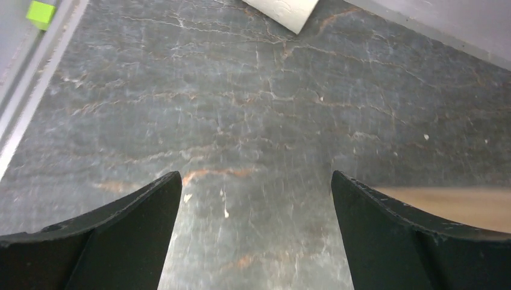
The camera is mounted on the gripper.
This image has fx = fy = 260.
is the gripper right of the white paper towel roll
True or false?
False

distance from camera to the white paper towel roll?
284 mm, roughly.

